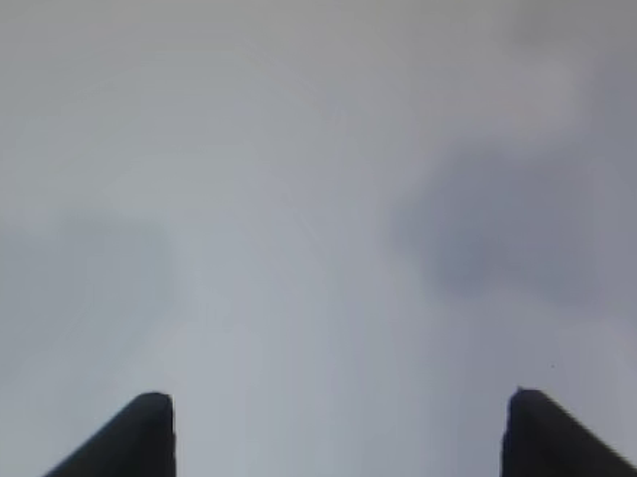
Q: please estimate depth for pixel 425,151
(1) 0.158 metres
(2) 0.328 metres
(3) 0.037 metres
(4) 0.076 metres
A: 2
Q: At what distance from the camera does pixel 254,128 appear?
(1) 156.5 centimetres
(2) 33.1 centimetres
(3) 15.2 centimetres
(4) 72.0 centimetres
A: 2
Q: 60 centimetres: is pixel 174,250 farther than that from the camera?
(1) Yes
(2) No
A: 2
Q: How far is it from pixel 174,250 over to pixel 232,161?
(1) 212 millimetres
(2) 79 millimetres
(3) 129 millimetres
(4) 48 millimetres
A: 4
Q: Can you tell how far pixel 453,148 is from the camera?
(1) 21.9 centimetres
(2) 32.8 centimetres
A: 2
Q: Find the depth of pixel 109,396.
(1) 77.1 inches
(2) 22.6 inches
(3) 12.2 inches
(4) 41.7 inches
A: 3
